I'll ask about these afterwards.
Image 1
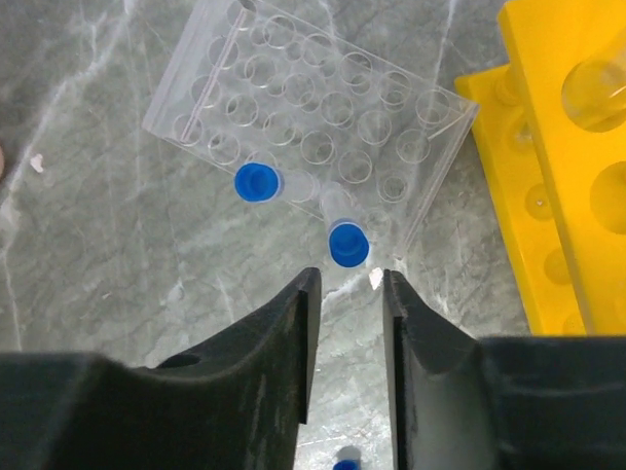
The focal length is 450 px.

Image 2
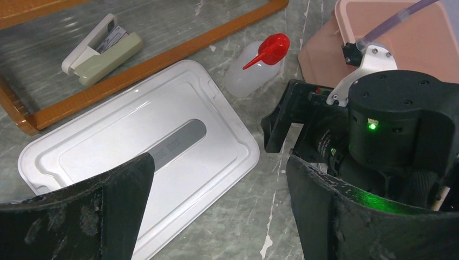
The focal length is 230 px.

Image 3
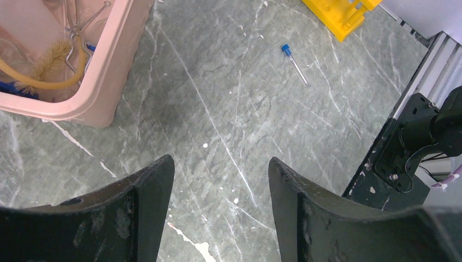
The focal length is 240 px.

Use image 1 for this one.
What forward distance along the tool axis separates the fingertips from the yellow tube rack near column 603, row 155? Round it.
0.02 meters.
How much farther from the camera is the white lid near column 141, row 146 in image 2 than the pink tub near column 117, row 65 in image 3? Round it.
0.06 meters.
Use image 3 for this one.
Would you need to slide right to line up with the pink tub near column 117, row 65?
No.
